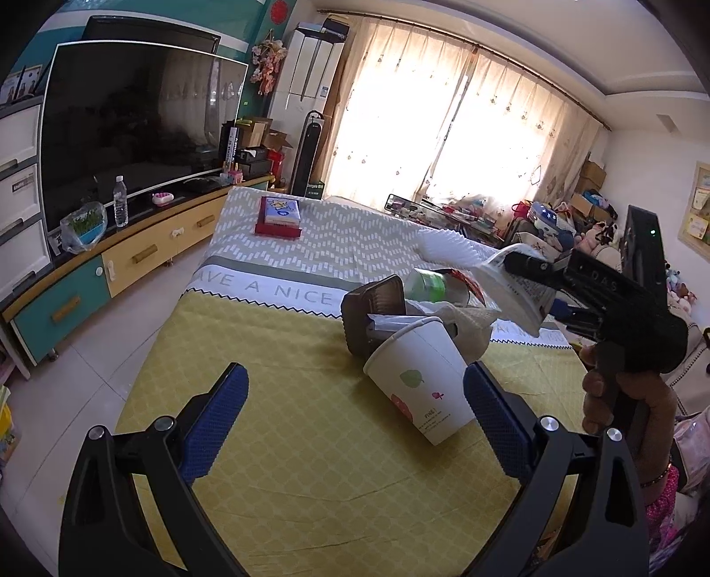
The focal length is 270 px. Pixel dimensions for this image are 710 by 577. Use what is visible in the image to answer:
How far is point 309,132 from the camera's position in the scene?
6.898 feet

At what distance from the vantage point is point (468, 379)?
0.343 feet

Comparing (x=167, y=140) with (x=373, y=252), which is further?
(x=167, y=140)

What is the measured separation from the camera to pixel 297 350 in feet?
0.770

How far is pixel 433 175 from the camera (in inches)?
104.91

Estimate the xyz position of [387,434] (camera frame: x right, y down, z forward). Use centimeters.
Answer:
(2.6, 10.9, 18.9)

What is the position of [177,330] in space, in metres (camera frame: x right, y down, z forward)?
(-0.157, 0.033, 0.206)

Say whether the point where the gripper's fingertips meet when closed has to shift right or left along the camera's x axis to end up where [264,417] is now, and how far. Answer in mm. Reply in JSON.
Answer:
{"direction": "left", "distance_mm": 63}

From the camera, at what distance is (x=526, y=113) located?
2007 millimetres

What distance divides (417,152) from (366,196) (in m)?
0.754

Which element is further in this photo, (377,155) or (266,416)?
(377,155)

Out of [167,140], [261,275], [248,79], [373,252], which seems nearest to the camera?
[261,275]

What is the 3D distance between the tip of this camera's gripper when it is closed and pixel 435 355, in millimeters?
83

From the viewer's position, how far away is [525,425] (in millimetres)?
64

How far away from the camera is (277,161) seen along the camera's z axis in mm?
2119

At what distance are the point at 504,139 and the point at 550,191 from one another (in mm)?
810

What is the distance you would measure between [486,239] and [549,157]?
4.325 feet

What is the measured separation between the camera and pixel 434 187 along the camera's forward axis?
8.970 ft

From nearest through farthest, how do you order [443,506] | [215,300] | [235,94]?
[443,506] < [215,300] < [235,94]

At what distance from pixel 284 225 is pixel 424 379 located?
0.309 m

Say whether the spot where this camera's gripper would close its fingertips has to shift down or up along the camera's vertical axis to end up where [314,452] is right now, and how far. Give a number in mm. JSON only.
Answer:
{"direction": "down", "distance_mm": 73}

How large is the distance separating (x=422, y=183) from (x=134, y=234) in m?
2.669

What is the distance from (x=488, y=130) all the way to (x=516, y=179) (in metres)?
0.619

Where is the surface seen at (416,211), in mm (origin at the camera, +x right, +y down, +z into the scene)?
(648, -825, 2650)

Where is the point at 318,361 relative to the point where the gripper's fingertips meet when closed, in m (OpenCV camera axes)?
(-0.030, 0.024, 0.101)

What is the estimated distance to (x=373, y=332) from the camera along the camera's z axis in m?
0.226

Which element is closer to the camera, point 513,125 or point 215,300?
point 215,300
